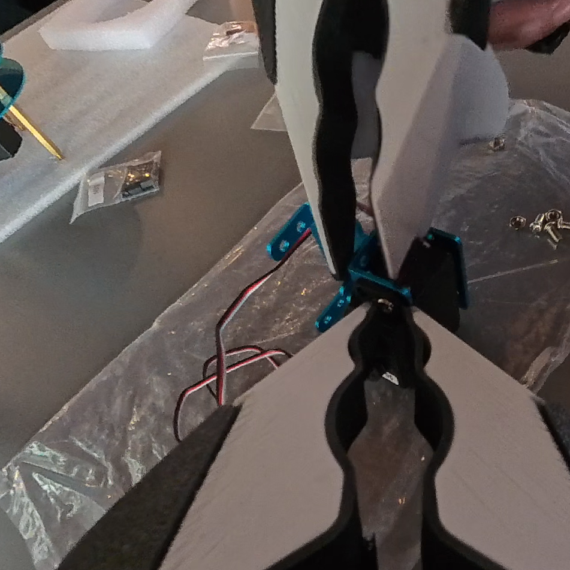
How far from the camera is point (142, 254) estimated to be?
30.5 centimetres

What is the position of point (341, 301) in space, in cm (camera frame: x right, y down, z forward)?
(2.2, 0.7, 17.1)

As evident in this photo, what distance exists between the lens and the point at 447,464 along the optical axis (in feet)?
0.241

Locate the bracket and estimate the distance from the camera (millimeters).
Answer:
(374, 282), 151 millimeters

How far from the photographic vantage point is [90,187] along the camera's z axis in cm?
35.8

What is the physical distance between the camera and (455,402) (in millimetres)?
88

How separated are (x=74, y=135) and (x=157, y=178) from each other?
10.1cm

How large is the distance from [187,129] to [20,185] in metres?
0.120

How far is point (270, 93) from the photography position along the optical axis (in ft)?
1.178

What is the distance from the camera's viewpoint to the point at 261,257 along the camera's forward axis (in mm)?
265

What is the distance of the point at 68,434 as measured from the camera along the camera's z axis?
243mm

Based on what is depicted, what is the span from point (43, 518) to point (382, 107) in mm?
210

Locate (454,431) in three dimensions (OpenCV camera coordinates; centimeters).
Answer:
(3.1, 2.7, 8.1)

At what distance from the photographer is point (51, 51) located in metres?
0.523

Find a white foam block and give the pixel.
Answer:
(121,5)

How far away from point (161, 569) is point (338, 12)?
0.152 meters
